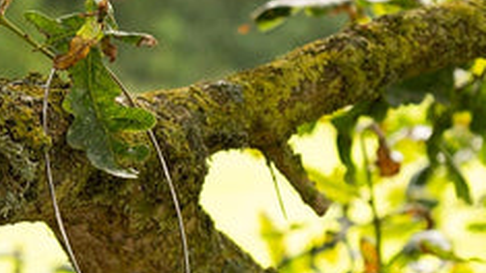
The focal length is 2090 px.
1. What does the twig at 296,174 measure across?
11 mm
